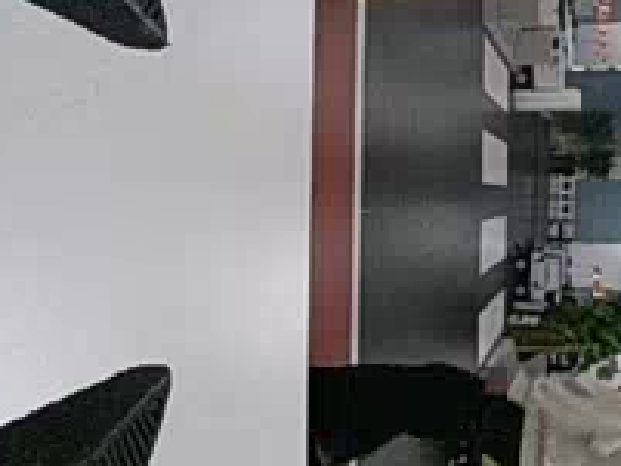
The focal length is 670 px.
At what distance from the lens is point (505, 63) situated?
7917 mm

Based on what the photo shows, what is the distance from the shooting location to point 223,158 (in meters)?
0.521

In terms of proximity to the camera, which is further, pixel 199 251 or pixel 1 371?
pixel 199 251

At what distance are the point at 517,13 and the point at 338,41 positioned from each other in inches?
184.95

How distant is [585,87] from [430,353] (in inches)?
205.51

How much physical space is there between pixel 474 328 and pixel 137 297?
6370 mm

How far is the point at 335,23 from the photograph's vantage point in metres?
2.919

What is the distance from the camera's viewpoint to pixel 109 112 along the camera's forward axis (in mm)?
407

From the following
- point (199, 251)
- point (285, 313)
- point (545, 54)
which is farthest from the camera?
point (545, 54)

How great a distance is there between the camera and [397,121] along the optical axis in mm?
3843

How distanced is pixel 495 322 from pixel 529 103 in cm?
299.4

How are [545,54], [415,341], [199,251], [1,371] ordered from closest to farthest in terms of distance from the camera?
[1,371] → [199,251] → [415,341] → [545,54]

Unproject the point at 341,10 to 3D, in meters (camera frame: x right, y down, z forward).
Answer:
(0.141, -0.989, 2.963)

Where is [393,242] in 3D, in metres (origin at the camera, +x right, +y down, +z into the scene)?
(0.486, 0.053, 3.838)

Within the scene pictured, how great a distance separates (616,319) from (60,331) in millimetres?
9211

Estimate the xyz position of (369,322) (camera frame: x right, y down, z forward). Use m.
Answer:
(0.313, 0.461, 3.491)

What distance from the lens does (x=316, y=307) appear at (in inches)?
111.83

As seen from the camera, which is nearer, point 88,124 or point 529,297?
point 88,124

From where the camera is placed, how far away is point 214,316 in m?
0.520

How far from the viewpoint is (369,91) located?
3357mm

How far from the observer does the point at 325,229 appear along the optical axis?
2902 mm

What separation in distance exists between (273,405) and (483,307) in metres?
6.709

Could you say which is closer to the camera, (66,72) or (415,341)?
(66,72)
